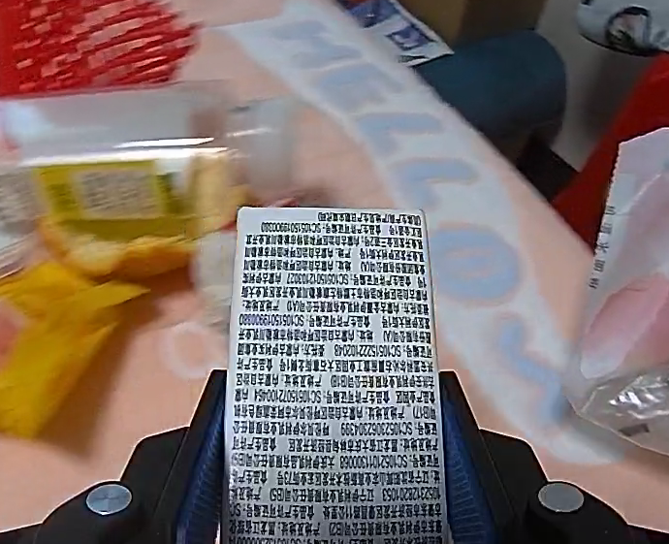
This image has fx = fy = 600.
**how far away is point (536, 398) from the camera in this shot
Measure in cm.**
25.7

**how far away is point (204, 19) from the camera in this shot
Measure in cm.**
41.7

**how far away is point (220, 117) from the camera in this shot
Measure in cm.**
23.5

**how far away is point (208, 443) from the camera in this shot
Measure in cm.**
9.5

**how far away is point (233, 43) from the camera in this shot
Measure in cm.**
40.1

